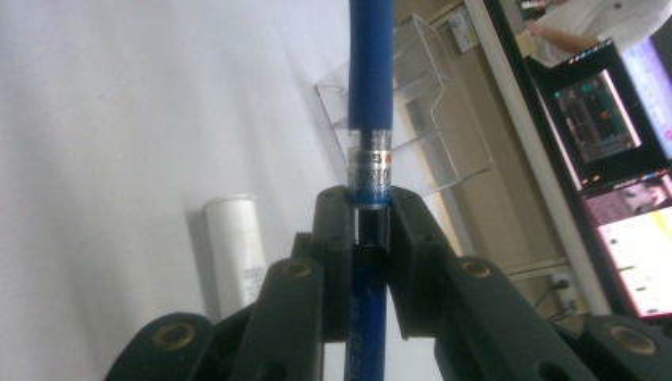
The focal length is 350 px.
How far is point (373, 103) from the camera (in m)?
0.088
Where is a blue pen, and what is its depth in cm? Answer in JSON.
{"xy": [374, 226], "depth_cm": 9.1}
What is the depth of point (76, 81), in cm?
15.0
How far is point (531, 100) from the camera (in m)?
1.268
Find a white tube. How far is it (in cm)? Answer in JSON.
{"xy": [232, 210], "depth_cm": 16.2}
